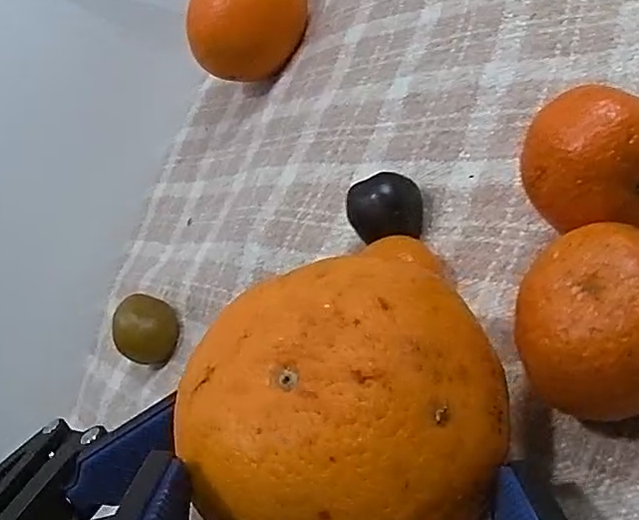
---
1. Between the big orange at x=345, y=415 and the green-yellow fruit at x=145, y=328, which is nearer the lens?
Looking at the green-yellow fruit at x=145, y=328 and the big orange at x=345, y=415, the camera sits closer to the big orange.
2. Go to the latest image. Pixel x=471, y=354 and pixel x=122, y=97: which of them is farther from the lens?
Depth comparison of pixel x=471, y=354 and pixel x=122, y=97: the farther is pixel x=122, y=97.
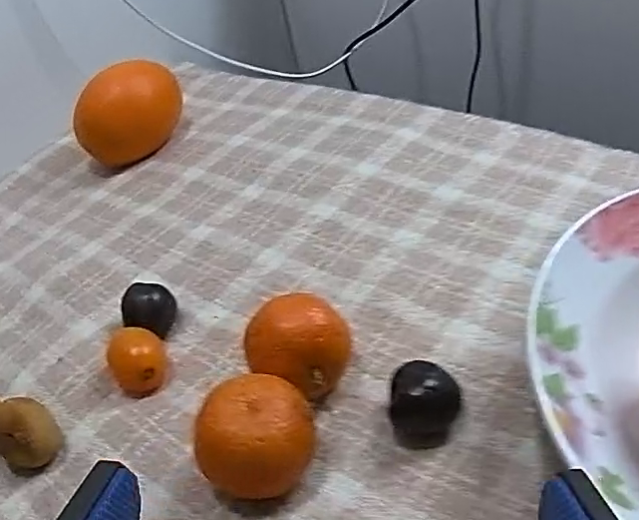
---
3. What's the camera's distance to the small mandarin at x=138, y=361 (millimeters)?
The range from the camera to the small mandarin at x=138, y=361 is 223 mm.
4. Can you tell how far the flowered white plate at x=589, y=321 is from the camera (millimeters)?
From the viewpoint of this photo, the flowered white plate at x=589, y=321 is 189 mm away.
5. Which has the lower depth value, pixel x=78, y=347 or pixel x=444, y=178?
In this photo, of pixel x=78, y=347 and pixel x=444, y=178, the one closer to the camera is pixel x=78, y=347.
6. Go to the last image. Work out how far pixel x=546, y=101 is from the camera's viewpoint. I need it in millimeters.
The estimated depth of pixel x=546, y=101 from the camera is 480 mm.
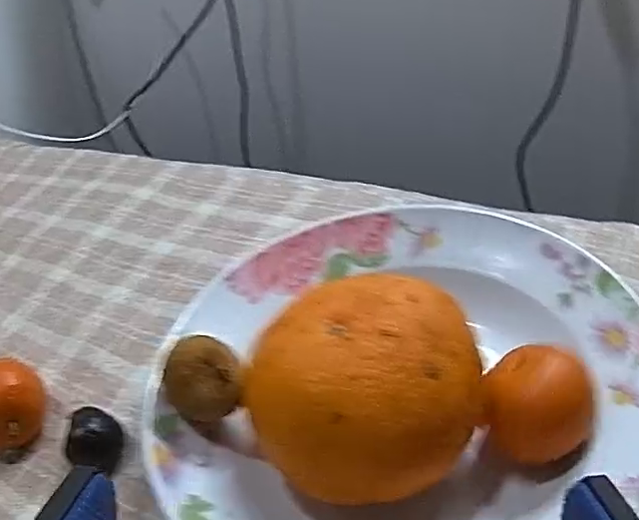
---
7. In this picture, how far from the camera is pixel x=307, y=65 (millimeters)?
The estimated depth of pixel x=307, y=65 from the camera is 493 mm.
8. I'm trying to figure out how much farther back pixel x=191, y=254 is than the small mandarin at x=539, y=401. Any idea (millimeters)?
Depth-wise, pixel x=191, y=254 exceeds the small mandarin at x=539, y=401 by 145 mm.
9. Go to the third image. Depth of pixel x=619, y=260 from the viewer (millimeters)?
From where the picture was taken, pixel x=619, y=260 is about 266 mm away.
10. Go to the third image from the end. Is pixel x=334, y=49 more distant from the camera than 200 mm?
Yes.
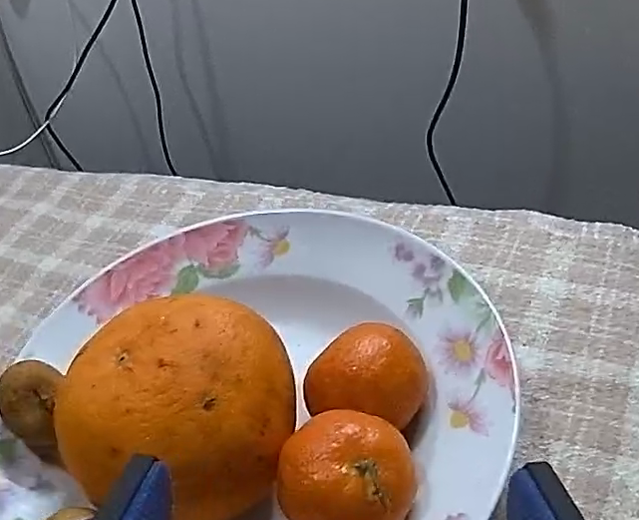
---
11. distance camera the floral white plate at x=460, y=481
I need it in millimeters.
The z-distance from the camera to the floral white plate at x=460, y=481 is 152 mm.
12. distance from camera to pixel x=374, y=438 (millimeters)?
In camera coordinates, pixel x=374, y=438 has a depth of 149 mm.
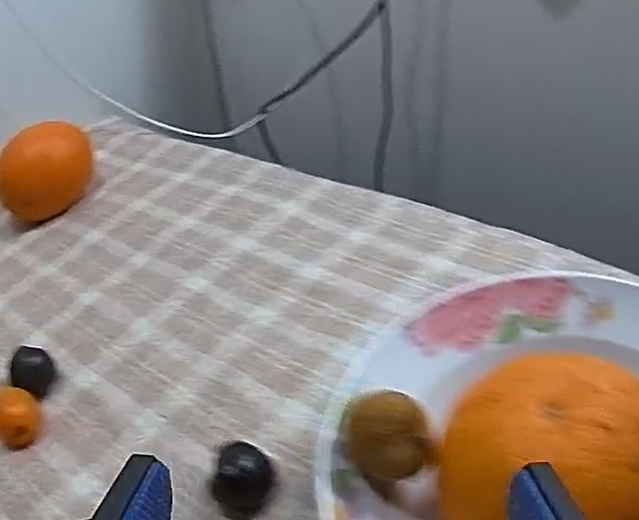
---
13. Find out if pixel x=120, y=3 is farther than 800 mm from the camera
No.
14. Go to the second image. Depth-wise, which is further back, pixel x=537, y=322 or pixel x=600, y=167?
Comparing pixel x=537, y=322 with pixel x=600, y=167, the object at greater depth is pixel x=600, y=167.
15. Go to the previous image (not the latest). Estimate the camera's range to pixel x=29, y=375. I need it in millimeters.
The range from the camera to pixel x=29, y=375 is 181 mm.
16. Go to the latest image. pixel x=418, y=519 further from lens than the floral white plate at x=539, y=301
No.
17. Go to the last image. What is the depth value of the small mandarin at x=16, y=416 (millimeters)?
Looking through the camera, the small mandarin at x=16, y=416 is about 235 mm away.
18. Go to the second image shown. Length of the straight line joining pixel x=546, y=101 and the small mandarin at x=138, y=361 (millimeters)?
The vector from pixel x=546, y=101 to the small mandarin at x=138, y=361 has a length of 403 mm.
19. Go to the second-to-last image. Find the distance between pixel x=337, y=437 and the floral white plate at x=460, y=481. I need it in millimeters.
As the crow flies, pixel x=337, y=437 to the floral white plate at x=460, y=481 is 36 mm.
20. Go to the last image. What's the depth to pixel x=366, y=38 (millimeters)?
The depth of pixel x=366, y=38 is 497 mm.
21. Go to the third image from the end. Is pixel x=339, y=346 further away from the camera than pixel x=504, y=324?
No.
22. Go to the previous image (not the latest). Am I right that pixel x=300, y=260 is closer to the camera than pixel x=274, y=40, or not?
Yes.
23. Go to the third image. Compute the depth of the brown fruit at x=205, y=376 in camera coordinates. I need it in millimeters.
The distance between the lens and the brown fruit at x=205, y=376 is 186 mm.
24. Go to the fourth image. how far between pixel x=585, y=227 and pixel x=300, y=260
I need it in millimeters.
The straight-line distance between pixel x=585, y=227 and pixel x=300, y=260 is 133 mm.
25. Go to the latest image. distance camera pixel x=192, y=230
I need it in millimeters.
From where the picture was taken, pixel x=192, y=230 is about 356 mm away.
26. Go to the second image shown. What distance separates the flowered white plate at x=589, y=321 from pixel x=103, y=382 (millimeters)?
The flowered white plate at x=589, y=321 and pixel x=103, y=382 are 186 mm apart.
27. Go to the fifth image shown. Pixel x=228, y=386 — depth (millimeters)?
Pixel x=228, y=386 appears at a camera distance of 259 mm.
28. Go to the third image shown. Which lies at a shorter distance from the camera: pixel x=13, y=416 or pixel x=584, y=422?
Depth-wise, of pixel x=13, y=416 and pixel x=584, y=422, the nearer is pixel x=584, y=422.
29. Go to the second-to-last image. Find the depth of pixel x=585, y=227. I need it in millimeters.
Pixel x=585, y=227 appears at a camera distance of 264 mm.
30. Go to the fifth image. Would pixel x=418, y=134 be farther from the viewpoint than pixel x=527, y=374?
Yes.
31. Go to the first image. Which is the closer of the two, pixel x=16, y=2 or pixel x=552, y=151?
Out of pixel x=16, y=2 and pixel x=552, y=151, closest to the camera is pixel x=552, y=151.
